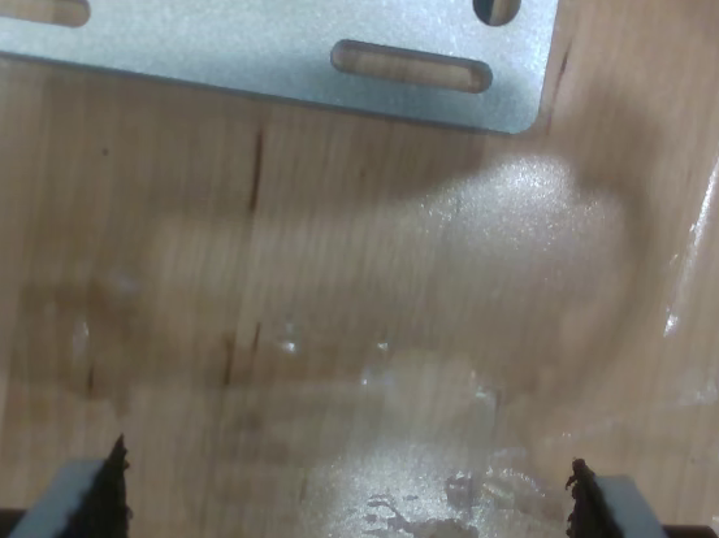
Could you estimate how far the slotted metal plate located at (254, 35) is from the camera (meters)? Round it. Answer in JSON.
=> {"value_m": 0.15}
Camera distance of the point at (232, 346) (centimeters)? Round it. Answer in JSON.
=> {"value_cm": 17}
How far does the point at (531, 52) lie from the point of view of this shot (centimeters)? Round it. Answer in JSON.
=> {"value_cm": 15}
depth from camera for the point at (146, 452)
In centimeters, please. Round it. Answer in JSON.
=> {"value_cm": 17}
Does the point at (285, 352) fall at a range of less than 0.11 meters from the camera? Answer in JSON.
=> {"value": false}
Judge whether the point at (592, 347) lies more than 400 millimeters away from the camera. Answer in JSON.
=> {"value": false}
